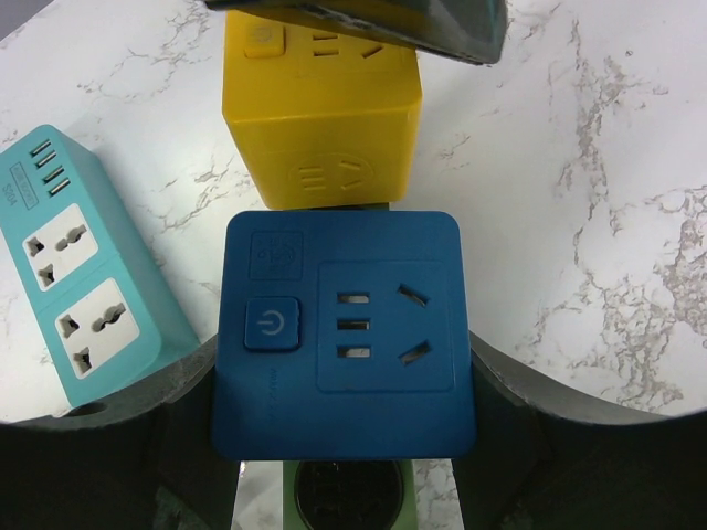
Comparing the blue cube plug seen at <345, 353> with the yellow plug seen at <323, 105>, the nearer to the camera is the blue cube plug.
The span of the blue cube plug seen at <345, 353> from edge to edge is 6 cm.
